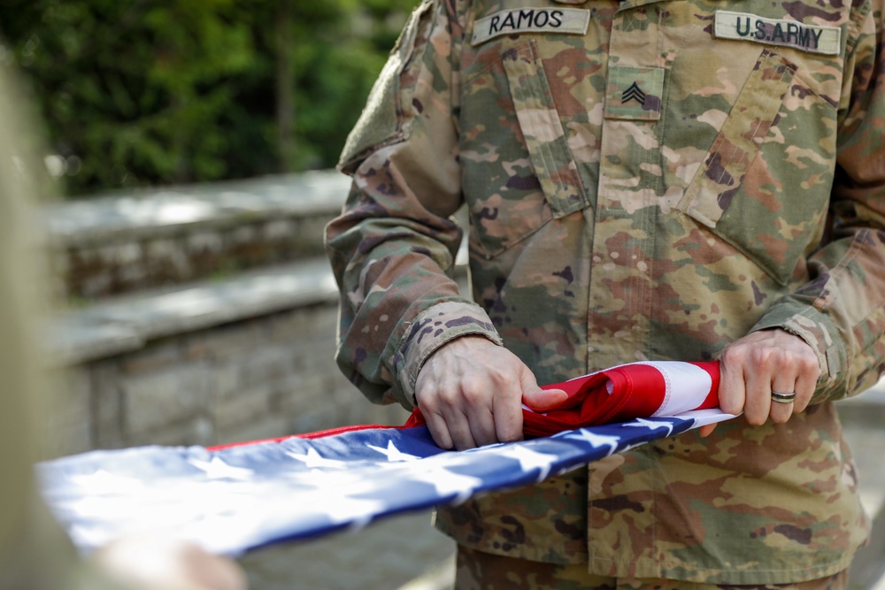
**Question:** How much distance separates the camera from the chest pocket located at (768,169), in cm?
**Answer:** 149.3

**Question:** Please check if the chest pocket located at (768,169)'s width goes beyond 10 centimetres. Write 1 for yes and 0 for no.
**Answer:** 1

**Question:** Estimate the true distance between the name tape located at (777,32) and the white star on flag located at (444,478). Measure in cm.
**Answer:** 62.7

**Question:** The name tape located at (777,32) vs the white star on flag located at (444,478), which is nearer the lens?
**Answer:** white star on flag

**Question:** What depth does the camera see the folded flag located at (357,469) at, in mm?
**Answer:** 1276

